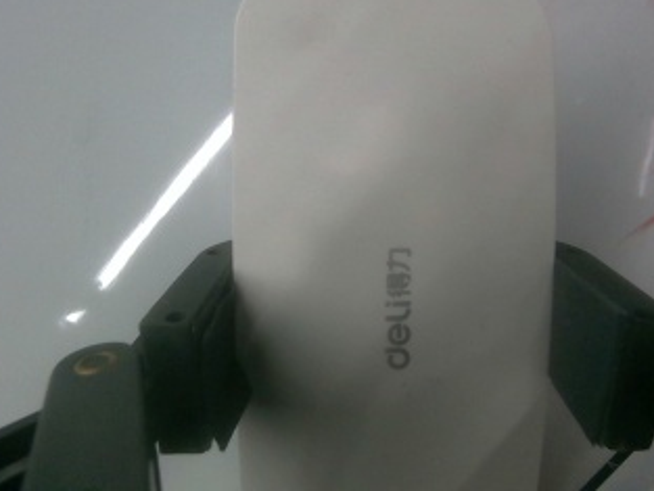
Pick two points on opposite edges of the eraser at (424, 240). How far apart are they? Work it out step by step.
Physical span ≈ 5.8 cm
Edge pixels: (232, 240), (552, 240)
Span in the image = 552 − 232 = 320 px
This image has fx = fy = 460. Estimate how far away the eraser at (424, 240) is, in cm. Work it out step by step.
Distance from the camera = focal length × physical span ÷ span in the image = 460 × 5.8 ÷ 320 = 8.3 cm
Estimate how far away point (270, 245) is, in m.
0.082
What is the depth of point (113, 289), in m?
0.114
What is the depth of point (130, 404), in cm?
5.7
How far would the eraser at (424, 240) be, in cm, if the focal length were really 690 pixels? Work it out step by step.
Distance from the camera = focal length × physical span ÷ span in the image = 690 × 5.8 ÷ 320 = 12.5 cm
